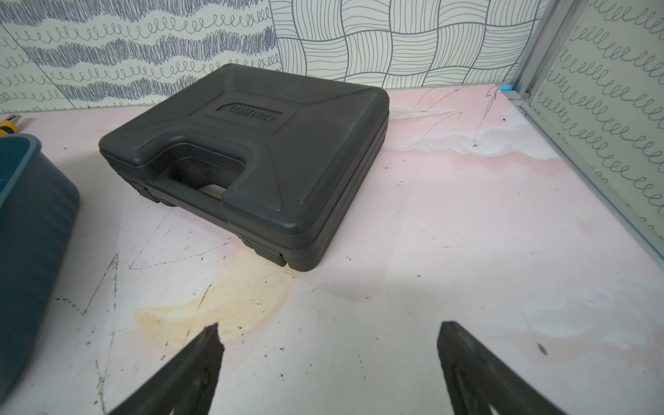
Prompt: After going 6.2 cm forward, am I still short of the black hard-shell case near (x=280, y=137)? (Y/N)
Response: Y

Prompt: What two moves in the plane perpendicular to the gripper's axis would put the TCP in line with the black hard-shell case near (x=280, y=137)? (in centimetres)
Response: In the gripper's frame, pointing the fingers straight at the black hard-shell case near (x=280, y=137) calls for a shift of 4.2 cm to the left and 4.7 cm up.

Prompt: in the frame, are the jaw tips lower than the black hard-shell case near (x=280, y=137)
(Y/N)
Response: Y.

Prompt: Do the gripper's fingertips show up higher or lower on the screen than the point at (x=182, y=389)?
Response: In the 2D image, the gripper's fingertips appear higher than the point at (x=182, y=389).

